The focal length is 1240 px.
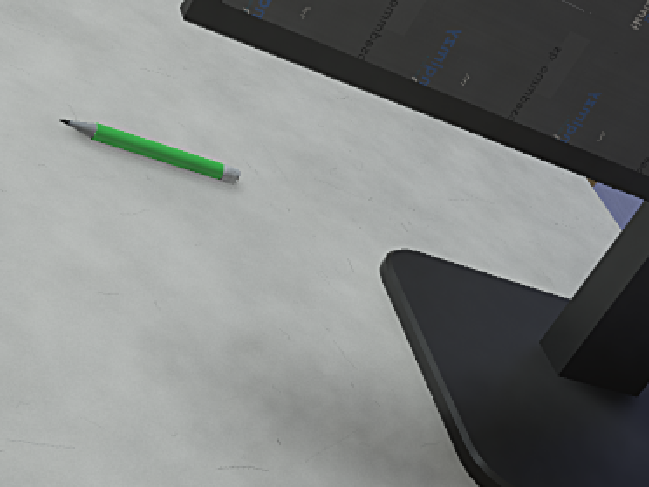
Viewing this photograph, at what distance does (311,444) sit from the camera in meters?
0.482

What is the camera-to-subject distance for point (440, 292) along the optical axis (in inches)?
24.20

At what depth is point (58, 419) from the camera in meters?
0.426

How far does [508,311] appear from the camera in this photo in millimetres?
636

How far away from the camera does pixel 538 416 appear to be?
565 millimetres

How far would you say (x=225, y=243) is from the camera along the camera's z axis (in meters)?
0.570

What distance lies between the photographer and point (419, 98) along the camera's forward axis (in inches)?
18.70

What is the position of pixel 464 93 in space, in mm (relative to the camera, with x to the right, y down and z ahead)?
(54, -58, 478)

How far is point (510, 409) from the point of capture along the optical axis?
1.828 feet

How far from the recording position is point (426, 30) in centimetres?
45.6
